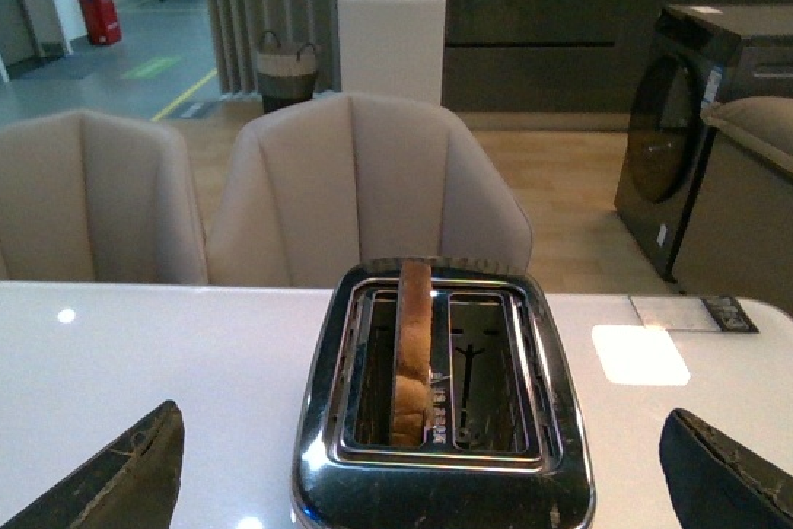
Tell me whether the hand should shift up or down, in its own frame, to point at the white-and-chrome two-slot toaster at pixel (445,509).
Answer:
Move down.
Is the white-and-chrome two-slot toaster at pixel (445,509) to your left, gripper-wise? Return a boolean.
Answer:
False
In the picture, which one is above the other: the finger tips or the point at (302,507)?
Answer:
The finger tips appear above the point at (302,507) in the picture.
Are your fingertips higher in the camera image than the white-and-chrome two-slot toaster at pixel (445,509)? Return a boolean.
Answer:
True.
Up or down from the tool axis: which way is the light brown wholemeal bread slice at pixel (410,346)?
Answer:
The gripper should go down.
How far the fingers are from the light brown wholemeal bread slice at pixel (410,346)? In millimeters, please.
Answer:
roughly 214 mm
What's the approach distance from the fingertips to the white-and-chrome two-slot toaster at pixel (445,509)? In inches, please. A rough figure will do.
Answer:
4 in along the approach axis.
